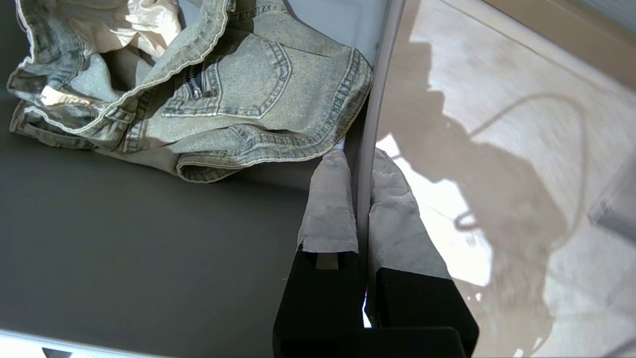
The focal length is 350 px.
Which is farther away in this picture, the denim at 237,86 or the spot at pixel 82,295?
denim at 237,86
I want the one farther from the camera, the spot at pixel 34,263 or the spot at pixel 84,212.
spot at pixel 84,212
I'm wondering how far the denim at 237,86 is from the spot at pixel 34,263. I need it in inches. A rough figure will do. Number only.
6
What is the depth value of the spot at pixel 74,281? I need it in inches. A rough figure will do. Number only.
6
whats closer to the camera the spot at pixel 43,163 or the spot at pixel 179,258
spot at pixel 179,258
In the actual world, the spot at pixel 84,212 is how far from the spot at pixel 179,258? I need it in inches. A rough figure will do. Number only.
3
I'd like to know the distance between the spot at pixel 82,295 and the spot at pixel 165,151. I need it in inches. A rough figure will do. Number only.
5
